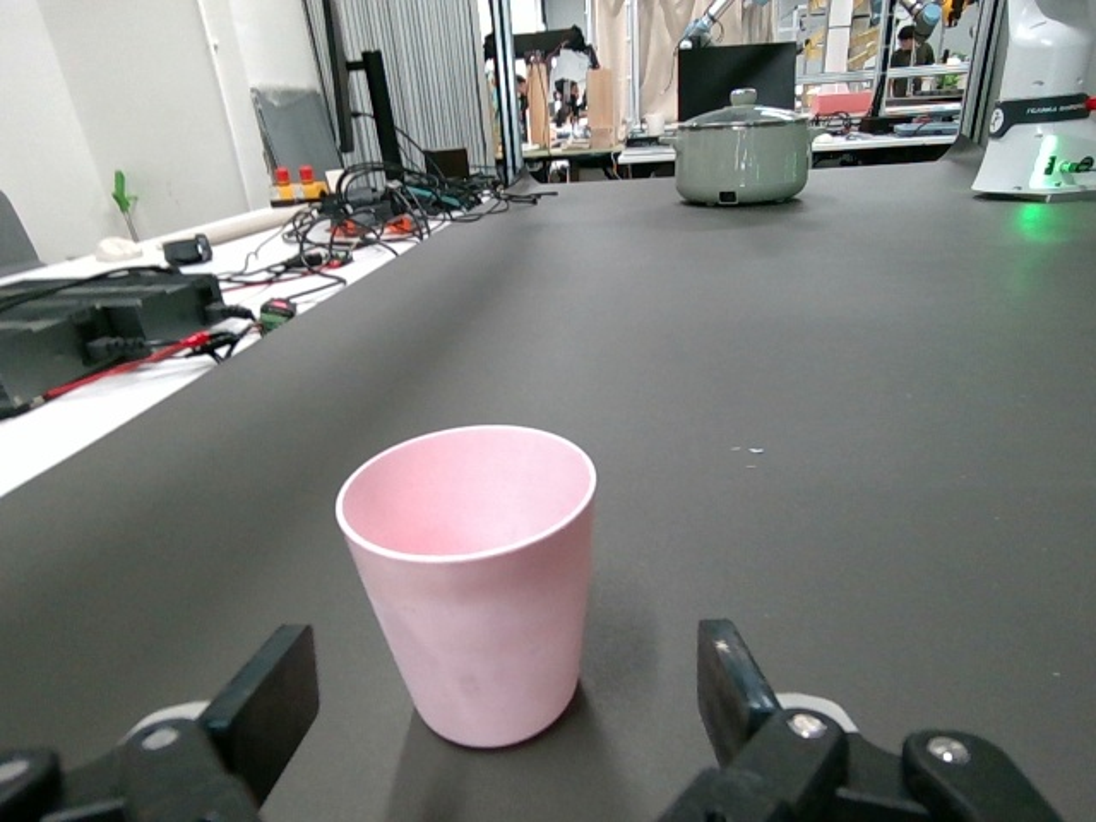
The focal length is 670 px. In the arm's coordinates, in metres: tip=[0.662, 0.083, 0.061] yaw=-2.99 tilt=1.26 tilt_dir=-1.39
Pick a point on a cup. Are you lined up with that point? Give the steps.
Cup: at (470, 581)
Spot straight below the gripper: (536, 819)
Offset right in the picture ≈ -0.010 m
Offset up in the picture ≈ 0.011 m
Picture right, in the arm's axes = (cos(yaw), sin(yaw)) = (cos(-2.99), sin(-2.99)) = (-0.989, -0.151)
Picture up, in the arm's axes = (-sin(yaw), cos(yaw)) = (0.151, -0.989)
Move = offset right × picture right + offset up × picture up = -0.010 × (-0.989, -0.151) + 0.011 × (0.151, -0.989) = (0.012, -0.009) m
Goal = tip + move = (0.662, 0.083) + (0.012, -0.009) = (0.674, 0.074) m
Length of the move = √(0.012² + (-0.009)²) = 0.015 m
Lined up (within 0.02 m)? 0.015 < 0.02, so yes
